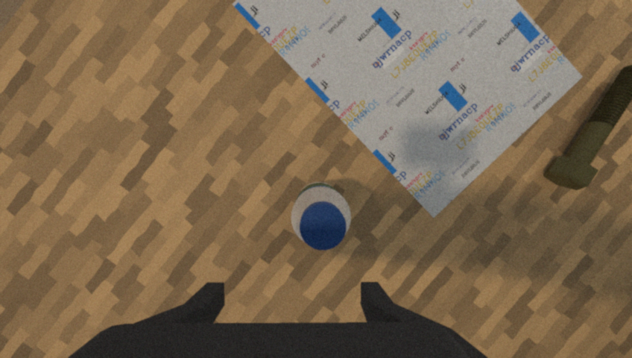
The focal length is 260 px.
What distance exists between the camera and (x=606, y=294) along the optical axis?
11.19 inches

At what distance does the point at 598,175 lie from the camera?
0.278 meters

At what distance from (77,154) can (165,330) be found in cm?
28.9

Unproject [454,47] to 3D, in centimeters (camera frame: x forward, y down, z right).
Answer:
(26.8, -13.3, 14.1)

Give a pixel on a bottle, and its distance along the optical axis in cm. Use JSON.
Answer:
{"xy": [320, 216], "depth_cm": 16.9}

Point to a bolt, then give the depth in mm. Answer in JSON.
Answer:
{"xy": [592, 136], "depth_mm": 252}

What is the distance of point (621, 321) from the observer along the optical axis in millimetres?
286

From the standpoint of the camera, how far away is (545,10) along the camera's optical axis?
0.879 feet

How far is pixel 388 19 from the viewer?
265 millimetres

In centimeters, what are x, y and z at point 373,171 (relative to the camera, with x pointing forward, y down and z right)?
(27.3, -0.8, 6.0)

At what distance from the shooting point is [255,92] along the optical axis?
0.875 ft

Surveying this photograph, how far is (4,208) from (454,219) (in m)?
0.461

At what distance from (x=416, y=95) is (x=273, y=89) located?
14.6 centimetres

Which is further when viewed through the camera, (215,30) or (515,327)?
(515,327)

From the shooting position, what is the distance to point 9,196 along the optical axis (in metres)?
0.268

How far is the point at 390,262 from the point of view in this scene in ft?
0.912

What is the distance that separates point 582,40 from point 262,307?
429mm
